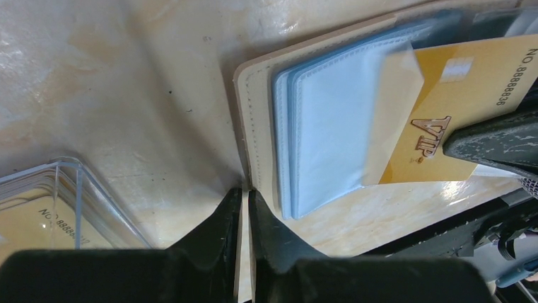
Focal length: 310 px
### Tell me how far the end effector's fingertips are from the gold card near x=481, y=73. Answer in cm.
10.8

